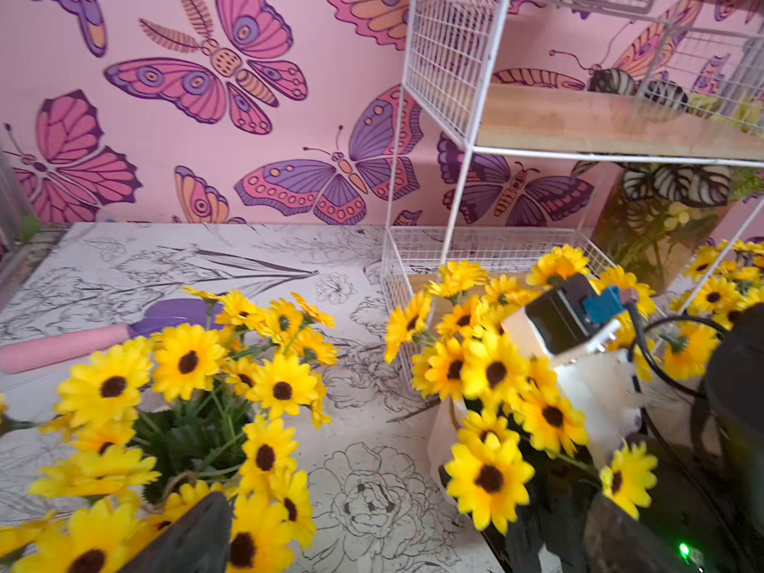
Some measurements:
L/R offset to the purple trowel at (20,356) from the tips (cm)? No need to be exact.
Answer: left: 36 cm
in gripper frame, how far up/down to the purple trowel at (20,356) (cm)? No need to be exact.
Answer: down: 10 cm
